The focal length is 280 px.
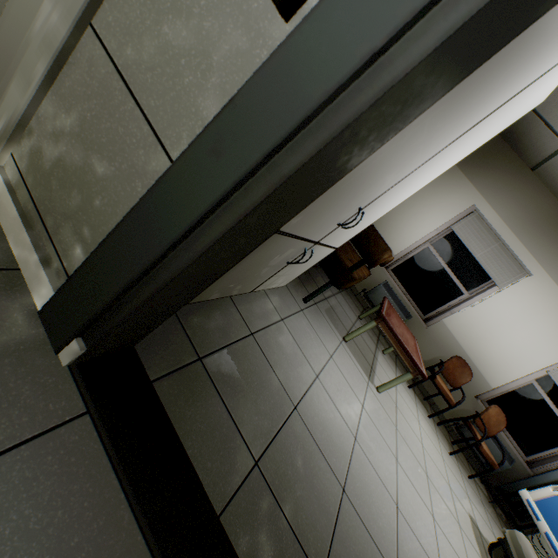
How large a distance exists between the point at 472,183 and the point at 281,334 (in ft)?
14.8

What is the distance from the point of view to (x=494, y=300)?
4543mm

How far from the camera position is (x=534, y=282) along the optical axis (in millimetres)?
4336

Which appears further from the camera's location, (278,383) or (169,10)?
(278,383)

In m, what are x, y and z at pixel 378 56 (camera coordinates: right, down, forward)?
(0.17, -0.38, 0.47)

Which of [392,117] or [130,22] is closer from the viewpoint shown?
[392,117]

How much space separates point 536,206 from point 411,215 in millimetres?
1745

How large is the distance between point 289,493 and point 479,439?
13.2ft

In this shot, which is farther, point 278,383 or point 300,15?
point 278,383

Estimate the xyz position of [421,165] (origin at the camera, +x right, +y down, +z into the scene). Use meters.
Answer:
(0.71, -0.57, 1.40)

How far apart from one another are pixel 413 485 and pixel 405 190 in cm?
240

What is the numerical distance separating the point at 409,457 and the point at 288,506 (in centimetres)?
204

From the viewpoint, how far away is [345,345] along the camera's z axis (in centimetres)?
310

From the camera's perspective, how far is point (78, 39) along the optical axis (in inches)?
29.9

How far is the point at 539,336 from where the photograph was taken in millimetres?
4344

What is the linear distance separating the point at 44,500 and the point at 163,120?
0.93 m

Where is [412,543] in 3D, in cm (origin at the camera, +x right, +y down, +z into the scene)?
(87, 171, 181)

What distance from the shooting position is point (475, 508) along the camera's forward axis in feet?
11.3

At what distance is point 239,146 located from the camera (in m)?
0.56

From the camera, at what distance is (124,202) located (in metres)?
0.73

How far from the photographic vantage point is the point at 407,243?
4996mm

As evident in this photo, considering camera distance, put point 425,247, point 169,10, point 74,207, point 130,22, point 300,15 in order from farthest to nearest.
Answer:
point 425,247, point 74,207, point 130,22, point 169,10, point 300,15

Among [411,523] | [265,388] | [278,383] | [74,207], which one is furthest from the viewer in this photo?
[411,523]
